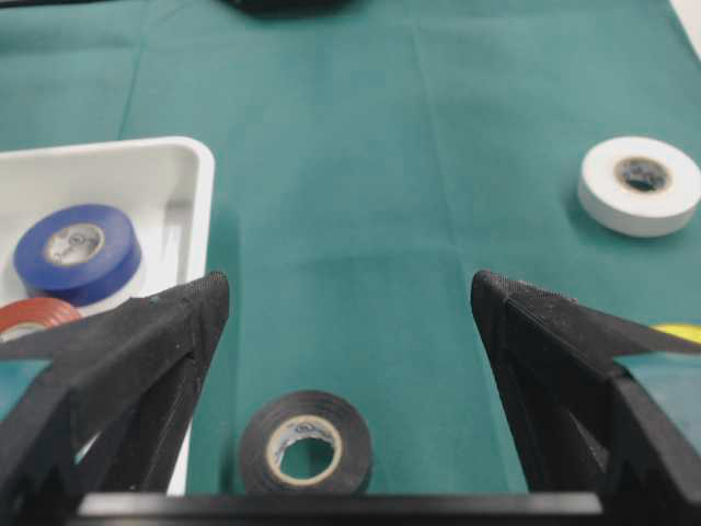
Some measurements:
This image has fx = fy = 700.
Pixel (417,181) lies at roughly 49.6 cm from the camera.
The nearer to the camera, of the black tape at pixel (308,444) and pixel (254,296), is the black tape at pixel (308,444).
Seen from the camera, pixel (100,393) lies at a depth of 9.7 cm.
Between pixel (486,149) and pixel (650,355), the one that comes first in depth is pixel (650,355).
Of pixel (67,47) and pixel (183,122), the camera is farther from pixel (67,47).
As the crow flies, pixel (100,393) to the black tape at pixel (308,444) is 28.3 cm.
